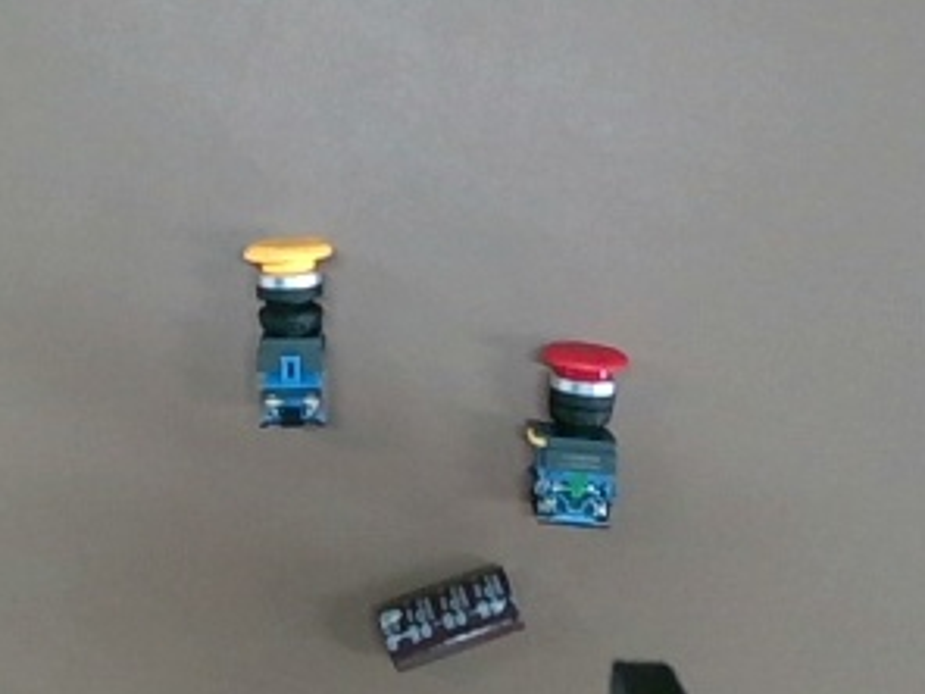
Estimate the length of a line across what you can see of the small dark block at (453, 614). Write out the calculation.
True span ≈ 6.1 cm
Opposite edges: (383, 639), (513, 594)
Span in the image = sqrt((513 - 383)^2 + (639 - 594)^2) = 138 px
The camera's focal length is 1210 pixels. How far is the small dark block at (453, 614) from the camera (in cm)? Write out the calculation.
Depth = focal length * true span / span in the image = 1210 * 6.1 / 138 = 53.5 cm
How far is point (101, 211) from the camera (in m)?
0.554
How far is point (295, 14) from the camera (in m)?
0.547
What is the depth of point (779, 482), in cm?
55.6
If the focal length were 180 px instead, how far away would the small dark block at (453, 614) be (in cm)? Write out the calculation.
Depth = focal length * true span / span in the image = 180 * 6.1 / 138 = 8.0 cm
